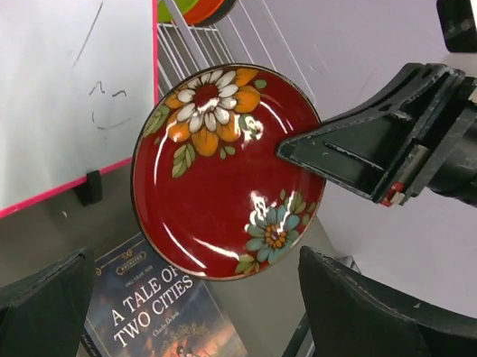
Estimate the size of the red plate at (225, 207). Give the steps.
Physical size ≈ 15.2 cm
Edges: (219, 67), (235, 277)
Size in pixels = √((235 - 219)² + (277 - 67)²) = 211 px
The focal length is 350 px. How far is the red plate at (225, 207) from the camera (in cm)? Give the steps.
Depth = focal length · physical size / size in pixels = 350 · 15.2 / 211 = 25.2 cm
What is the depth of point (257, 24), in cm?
72.5
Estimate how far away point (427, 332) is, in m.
0.064
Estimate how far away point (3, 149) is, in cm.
24.8
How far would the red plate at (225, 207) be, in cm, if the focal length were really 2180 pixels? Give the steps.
Depth = focal length · physical size / size in pixels = 2180 · 15.2 / 211 = 157.0 cm
